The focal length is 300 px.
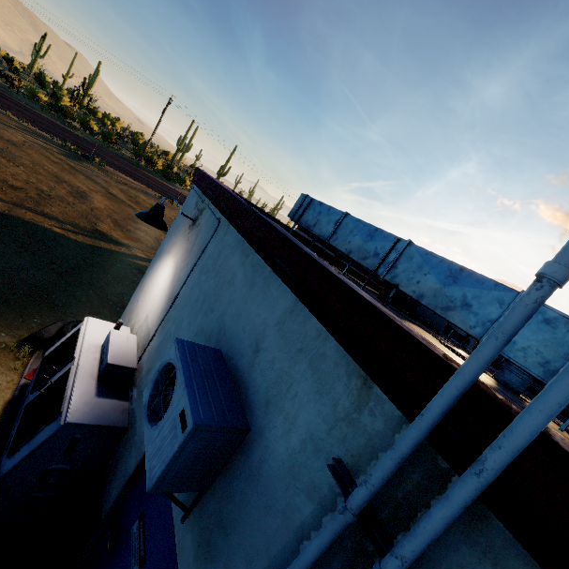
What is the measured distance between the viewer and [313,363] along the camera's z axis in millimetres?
1661

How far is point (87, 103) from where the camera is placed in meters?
62.0

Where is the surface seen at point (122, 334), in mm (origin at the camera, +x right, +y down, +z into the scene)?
(-2266, 695, 4198)

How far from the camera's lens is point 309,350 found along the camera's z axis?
1.72 meters

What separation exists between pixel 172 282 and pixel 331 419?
336 centimetres

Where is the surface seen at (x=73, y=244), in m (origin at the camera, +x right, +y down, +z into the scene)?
(-7.06, -1.35, 10.13)

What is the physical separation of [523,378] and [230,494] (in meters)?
4.81

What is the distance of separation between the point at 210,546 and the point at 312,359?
4.14 ft

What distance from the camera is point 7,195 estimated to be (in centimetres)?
1058

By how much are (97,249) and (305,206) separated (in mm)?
9619

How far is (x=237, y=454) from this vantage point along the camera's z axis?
1.85 meters

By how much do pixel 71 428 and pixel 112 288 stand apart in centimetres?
690

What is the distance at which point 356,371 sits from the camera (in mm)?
1433

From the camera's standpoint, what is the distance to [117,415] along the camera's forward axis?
3392mm

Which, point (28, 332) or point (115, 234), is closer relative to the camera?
point (28, 332)

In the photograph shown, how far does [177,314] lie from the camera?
3.56 m

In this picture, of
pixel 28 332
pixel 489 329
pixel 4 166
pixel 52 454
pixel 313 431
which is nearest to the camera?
pixel 313 431

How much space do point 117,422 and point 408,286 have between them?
11.0 feet

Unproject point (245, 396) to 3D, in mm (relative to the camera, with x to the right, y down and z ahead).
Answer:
(-265, 757, 2009)

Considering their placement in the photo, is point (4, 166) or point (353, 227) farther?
point (4, 166)

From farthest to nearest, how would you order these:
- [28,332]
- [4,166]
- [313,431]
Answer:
[4,166] > [28,332] > [313,431]

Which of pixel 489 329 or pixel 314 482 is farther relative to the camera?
pixel 489 329

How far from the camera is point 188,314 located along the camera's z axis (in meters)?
3.30
